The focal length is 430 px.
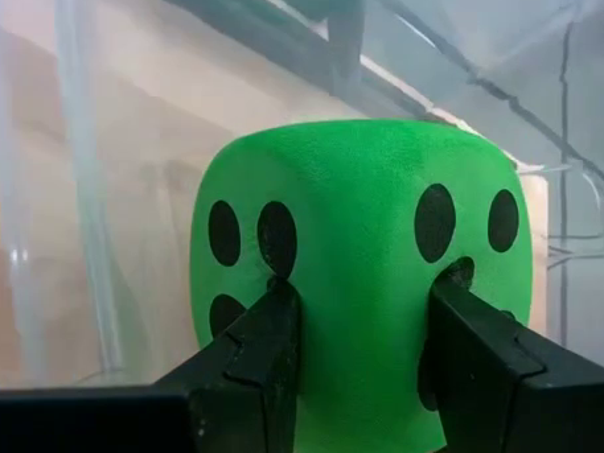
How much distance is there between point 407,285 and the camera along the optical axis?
87 millimetres

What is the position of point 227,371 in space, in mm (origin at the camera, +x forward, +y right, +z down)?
(62, -10, 21)

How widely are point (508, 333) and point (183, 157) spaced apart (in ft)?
0.602

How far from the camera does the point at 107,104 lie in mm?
201

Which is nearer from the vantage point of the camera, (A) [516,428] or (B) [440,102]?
(A) [516,428]

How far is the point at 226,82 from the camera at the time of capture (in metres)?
0.238

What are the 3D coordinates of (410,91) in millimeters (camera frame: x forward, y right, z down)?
(325, 83, -103)

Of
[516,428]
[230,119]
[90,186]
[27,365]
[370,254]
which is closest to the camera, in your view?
[516,428]

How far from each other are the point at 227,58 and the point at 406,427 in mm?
212

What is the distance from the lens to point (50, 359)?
0.178m

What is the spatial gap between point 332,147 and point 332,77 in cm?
21.1

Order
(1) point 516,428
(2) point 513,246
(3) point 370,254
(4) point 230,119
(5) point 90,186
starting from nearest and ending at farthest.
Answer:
1. (1) point 516,428
2. (3) point 370,254
3. (2) point 513,246
4. (5) point 90,186
5. (4) point 230,119

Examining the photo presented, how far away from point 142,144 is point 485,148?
0.530 feet

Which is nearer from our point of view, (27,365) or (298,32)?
(27,365)

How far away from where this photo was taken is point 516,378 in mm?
59

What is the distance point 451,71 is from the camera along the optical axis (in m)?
0.360

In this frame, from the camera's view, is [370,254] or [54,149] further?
[54,149]

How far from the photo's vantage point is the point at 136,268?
20.1 cm

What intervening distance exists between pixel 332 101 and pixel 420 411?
22.6 cm

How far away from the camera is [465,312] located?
8.0 centimetres

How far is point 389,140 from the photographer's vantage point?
0.088 m

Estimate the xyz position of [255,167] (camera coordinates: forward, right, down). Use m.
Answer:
(0.100, -0.010, -0.014)

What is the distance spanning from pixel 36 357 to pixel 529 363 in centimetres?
18.3
